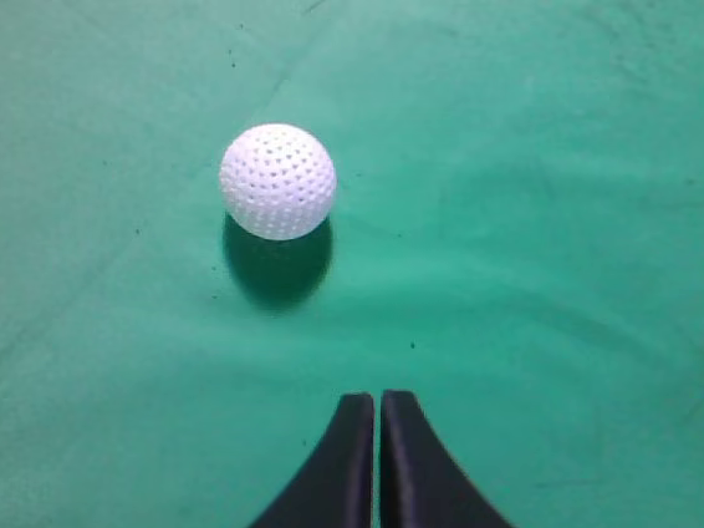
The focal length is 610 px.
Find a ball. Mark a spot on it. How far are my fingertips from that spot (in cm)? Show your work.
Where the fingertips would meet: at (382, 439), depth ≈ 12.0 cm
Ball: at (277, 179), depth ≈ 19.4 cm
Ahead = object depth - fingertip depth = 19.4 - 12.0 = 7.4 cm
Right of the fingertips ≈ -3.2 cm
Down from the fingertips ≈ -6.3 cm
Straight-line distance = sqrt(ahead^2 + right^2 + down^2) = sqrt(7.4^2 + (-3.2)^2 + (-6.3)^2) = 10.2 cm
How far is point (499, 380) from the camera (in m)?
0.235
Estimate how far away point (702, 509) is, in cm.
24.1
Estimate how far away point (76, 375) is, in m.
0.211
